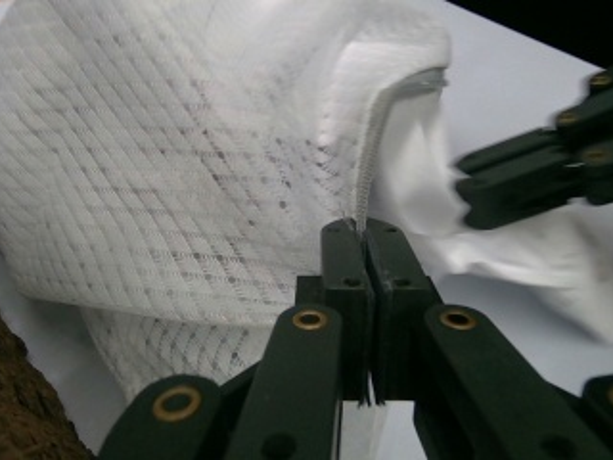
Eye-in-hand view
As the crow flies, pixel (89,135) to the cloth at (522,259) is 17.2 centimeters.
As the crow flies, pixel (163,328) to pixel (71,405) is 5.4 centimeters.
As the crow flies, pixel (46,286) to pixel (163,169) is 6.3 centimeters.
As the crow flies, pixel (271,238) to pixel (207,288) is 2.4 centimeters.
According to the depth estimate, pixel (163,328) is 13.5 centimeters from the camera.
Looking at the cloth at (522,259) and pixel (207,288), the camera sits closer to pixel (207,288).
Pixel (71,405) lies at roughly 15.3 centimeters from the camera.
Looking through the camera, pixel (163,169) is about 12.7 centimeters away.
